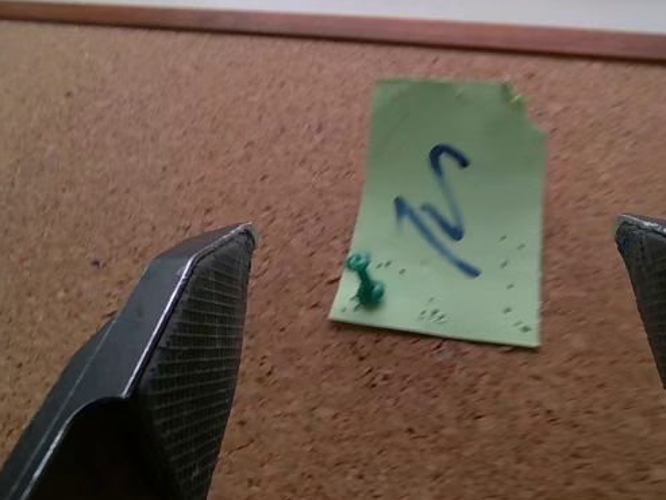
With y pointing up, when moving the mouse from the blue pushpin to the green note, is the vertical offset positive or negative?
positive

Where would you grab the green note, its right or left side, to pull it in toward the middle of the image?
left

